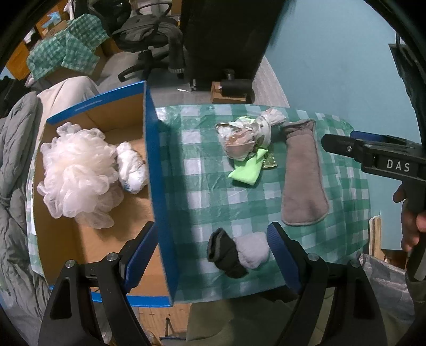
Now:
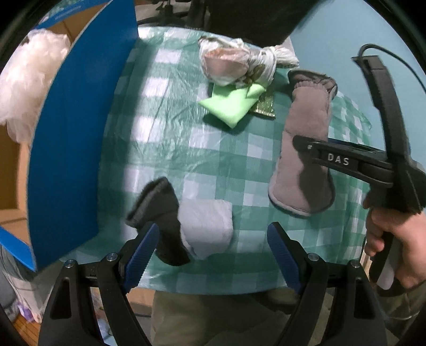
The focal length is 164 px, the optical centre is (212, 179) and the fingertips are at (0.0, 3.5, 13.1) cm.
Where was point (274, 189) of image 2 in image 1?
[285, 214]
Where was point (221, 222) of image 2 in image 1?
[261, 244]
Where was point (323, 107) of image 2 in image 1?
[311, 148]
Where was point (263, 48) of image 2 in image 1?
[259, 118]
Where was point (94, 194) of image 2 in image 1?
[174, 249]
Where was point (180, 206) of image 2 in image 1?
[236, 242]
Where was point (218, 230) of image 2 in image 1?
[261, 249]
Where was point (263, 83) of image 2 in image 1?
[265, 146]
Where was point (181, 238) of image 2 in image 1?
[239, 260]
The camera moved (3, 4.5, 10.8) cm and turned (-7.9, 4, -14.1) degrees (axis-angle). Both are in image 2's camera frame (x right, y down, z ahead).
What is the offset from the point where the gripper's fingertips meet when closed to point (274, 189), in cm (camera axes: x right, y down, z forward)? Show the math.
Same point in image 1: (285, 214)
Lens distortion: too large to triangulate
Depth ≈ 18.7 cm
Right of the camera ≈ 7.5 cm
Down from the camera ≈ 1.3 cm
From the fingertips = (right, down, depth) − fingertips = (7.5, 1.3, 18.7) − (0.0, 3.5, 13.1) = (7.5, -2.2, 5.6) cm
Would the fingertips close on that exact spot? no
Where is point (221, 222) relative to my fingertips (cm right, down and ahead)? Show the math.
Same point in image 1: (261, 244)
Lens distortion: too large to triangulate
Depth ≈ 14.0 cm
Right of the camera = (x − centre x) × depth ÷ focal length = (221 − 212) × 14.0 ÷ 164 = 0.8 cm
Down from the camera = (y − centre y) × depth ÷ focal length = (222 − 179) × 14.0 ÷ 164 = 3.7 cm
From the fingertips = (right, down, depth) − fingertips = (0.8, 3.7, 14.0) − (0.0, 3.5, 13.1) = (0.8, 0.2, 0.9) cm
Would the fingertips close on that exact spot? maybe
